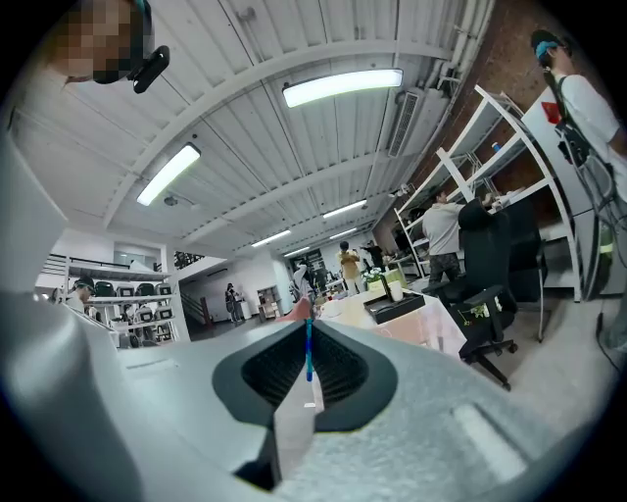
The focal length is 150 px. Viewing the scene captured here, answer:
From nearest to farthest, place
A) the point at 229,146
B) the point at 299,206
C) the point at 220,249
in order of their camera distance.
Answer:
the point at 229,146 → the point at 299,206 → the point at 220,249

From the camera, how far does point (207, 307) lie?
471.9 centimetres

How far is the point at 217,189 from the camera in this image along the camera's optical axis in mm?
2178

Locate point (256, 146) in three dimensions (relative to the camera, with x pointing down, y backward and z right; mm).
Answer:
(-1380, -1718, -760)

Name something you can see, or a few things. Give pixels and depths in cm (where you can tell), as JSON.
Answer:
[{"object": "stick", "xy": [309, 350]}, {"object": "cup", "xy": [395, 290], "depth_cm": 68.7}]

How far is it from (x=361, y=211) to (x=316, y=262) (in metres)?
2.355

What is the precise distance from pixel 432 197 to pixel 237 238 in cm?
515.0

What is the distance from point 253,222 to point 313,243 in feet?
7.384

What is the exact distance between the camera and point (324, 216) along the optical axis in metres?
3.732

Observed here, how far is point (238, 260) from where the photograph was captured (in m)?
5.061

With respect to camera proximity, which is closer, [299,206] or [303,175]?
[303,175]

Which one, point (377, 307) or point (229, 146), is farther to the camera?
point (229, 146)

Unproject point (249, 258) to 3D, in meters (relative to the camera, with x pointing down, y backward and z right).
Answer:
(0.383, -5.065, -2.248)

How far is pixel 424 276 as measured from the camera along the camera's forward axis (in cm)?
321.0

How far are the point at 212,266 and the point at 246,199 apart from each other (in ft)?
10.941

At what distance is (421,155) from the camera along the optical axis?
2217mm

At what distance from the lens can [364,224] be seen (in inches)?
201.57

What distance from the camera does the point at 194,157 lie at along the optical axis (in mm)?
1149
